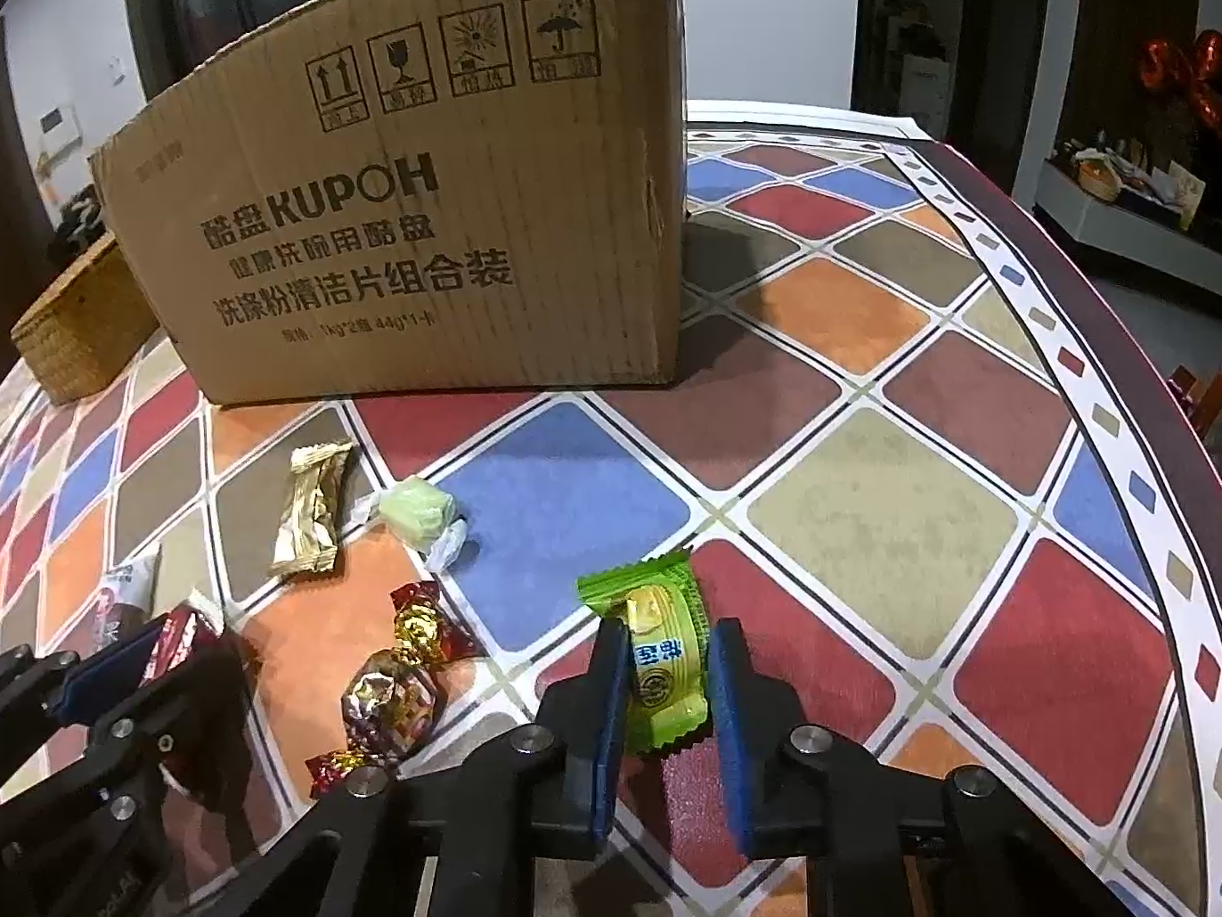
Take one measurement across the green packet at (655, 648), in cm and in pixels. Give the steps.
Real size ≈ 4.2 cm
Edge pixels: (631, 564), (682, 737)
Size in the image = √((682 - 631)² + (737 - 564)²) = 180 px
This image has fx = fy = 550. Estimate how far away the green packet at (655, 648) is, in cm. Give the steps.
Distance = focal length · real size / size in the image = 550 · 4.2 / 180 = 12.8 cm
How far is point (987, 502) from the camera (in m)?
0.156
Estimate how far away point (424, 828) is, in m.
0.064
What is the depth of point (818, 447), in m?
0.173
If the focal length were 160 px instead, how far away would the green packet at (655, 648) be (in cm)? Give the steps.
Distance = focal length · real size / size in the image = 160 · 4.2 / 180 = 3.7 cm
